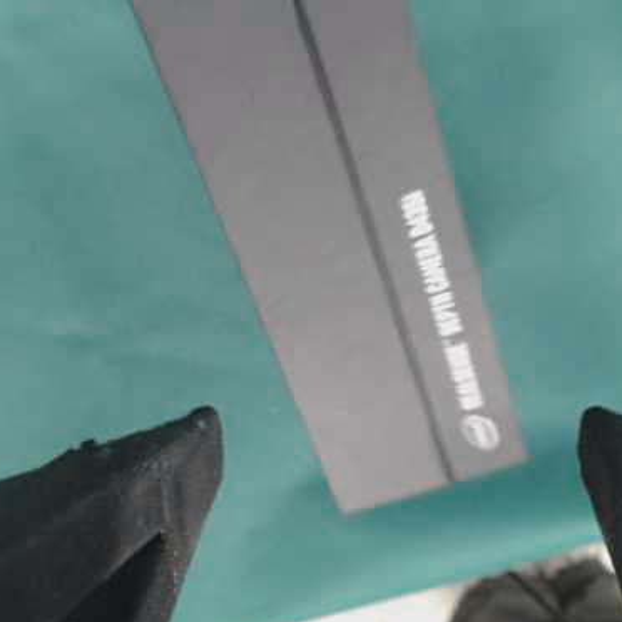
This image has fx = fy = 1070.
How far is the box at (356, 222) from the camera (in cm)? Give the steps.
Actual size ≈ 4.9 cm
Edge pixels: (238, 258), (455, 194)
Apparent size = √((455 − 238)² + (258 − 194)²) = 226 px
Depth = focal length × actual size / apparent size = 1070 × 4.9 / 226 = 23.2 cm
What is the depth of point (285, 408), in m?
0.36
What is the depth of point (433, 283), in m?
0.24
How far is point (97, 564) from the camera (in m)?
0.12
